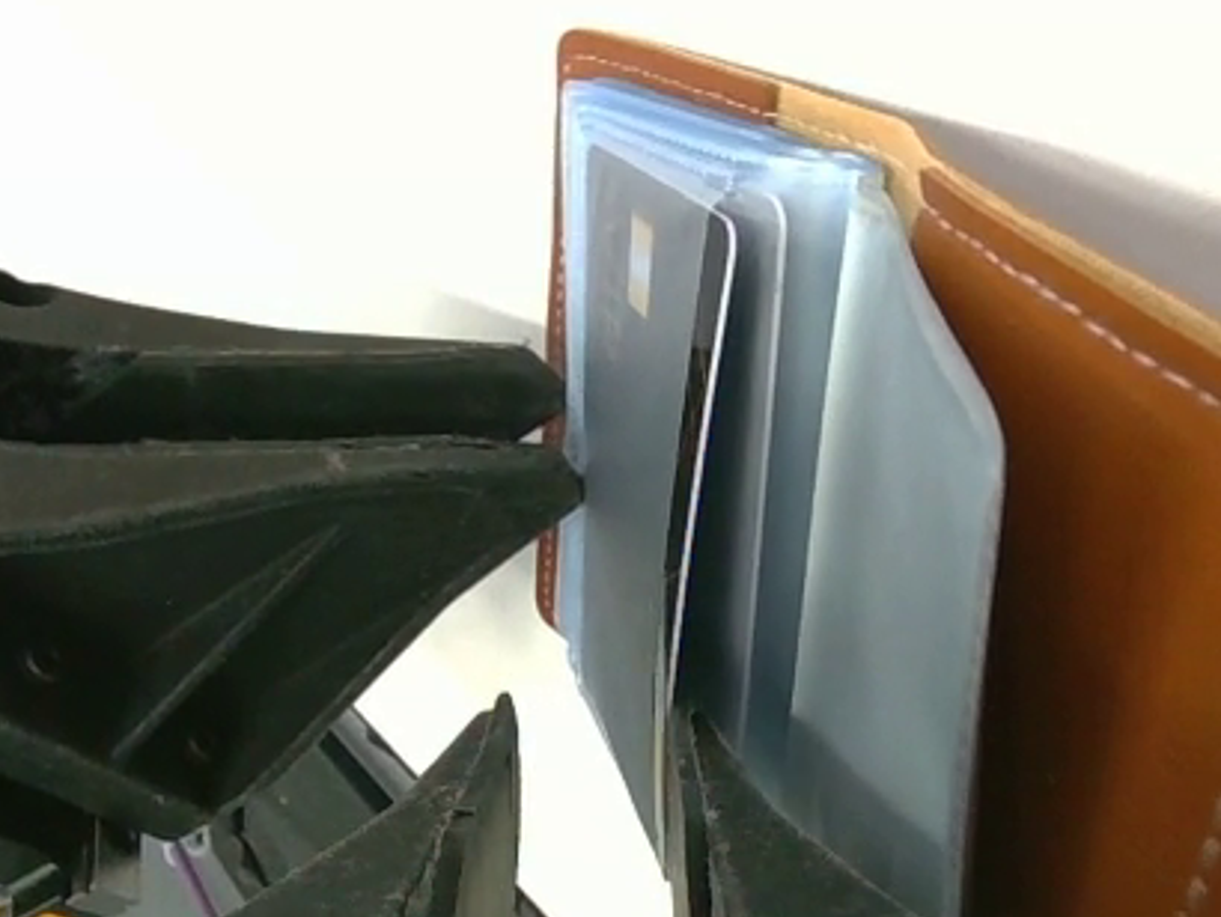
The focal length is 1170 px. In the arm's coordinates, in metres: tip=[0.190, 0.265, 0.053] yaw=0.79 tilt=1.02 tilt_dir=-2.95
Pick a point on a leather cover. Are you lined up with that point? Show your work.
Leather cover: pixel (1216, 519)
Spot straight below the gripper: (805, 661)
Gap right in the image ≈ 0.064 m
Gap up in the image ≈ 0.041 m
Image right, in the arm's axes = (cos(yaw), sin(yaw)) = (cos(0.79), sin(0.79)) = (0.704, 0.710)
Image up, in the arm's axes = (-sin(yaw), cos(yaw)) = (-0.710, 0.704)
Move = gap right * image right + gap up * image up = 0.064 * (0.704, 0.710) + 0.041 * (-0.710, 0.704) = (0.016, 0.074) m
Goal = tip + move = (0.190, 0.265) + (0.016, 0.074) = (0.206, 0.339) m
Length of the move = sqrt(0.016^2 + 0.074^2) = 0.076 m
Lined up (within 0.02 m)? 0.076 >= 0.02, so no
